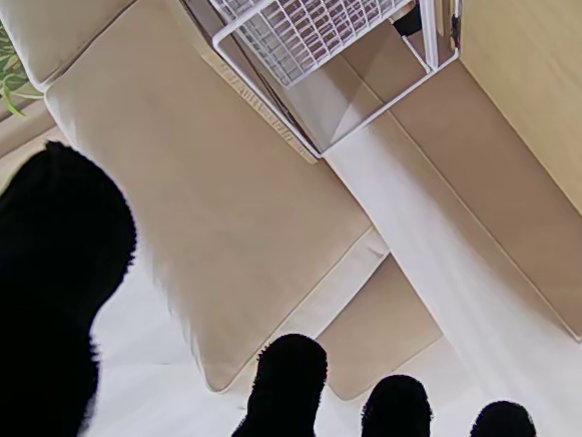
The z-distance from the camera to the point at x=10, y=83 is 67 centimeters.
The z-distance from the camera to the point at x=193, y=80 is 59 centimeters.
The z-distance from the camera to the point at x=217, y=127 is 58 centimeters.
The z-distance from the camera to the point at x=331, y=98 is 53 centimeters.
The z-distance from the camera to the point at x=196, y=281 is 56 centimeters.
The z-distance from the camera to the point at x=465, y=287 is 50 centimeters.
